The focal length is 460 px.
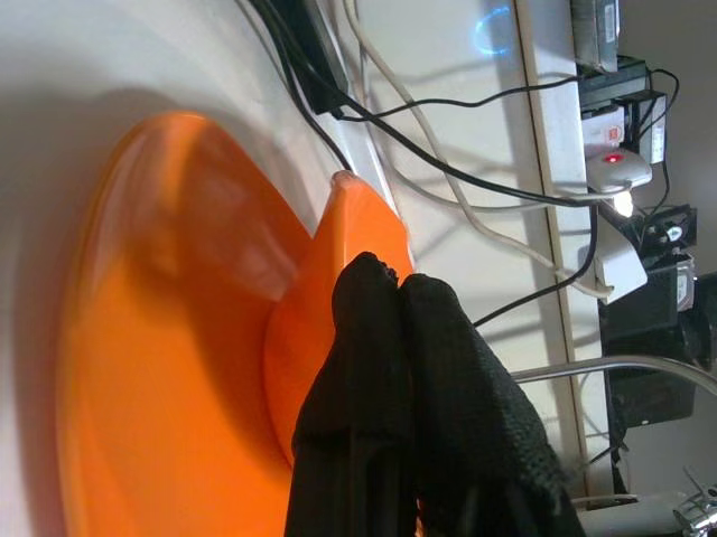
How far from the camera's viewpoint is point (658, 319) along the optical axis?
26.85 inches

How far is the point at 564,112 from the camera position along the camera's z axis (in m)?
0.426

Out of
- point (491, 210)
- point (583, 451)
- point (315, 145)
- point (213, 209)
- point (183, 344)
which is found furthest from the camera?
point (583, 451)

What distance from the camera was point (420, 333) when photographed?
0.070 m

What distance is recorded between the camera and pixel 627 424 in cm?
73.5

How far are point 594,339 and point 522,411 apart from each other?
59.6 centimetres

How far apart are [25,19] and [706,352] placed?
92.9 centimetres

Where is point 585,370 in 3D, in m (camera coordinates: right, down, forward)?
(0.279, 0.129, 0.556)

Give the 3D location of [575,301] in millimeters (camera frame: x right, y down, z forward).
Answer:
(263, 42, 548)

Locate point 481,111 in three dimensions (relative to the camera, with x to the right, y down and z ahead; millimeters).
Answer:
(121, -158, 452)

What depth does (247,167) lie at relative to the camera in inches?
8.13

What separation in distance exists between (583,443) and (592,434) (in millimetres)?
31

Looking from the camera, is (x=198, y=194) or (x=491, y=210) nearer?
(x=198, y=194)

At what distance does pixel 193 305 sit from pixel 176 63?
0.121 m

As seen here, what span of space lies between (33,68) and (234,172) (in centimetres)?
8.2

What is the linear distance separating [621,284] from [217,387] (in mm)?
490

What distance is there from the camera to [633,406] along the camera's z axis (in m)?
0.713

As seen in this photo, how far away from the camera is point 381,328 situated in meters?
0.073

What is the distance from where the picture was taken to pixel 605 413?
0.653m

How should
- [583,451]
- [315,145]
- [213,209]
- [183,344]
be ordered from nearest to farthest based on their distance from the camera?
[183,344] → [213,209] → [315,145] → [583,451]

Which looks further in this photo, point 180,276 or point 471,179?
point 471,179

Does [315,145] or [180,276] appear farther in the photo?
[315,145]

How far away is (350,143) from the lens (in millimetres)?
461
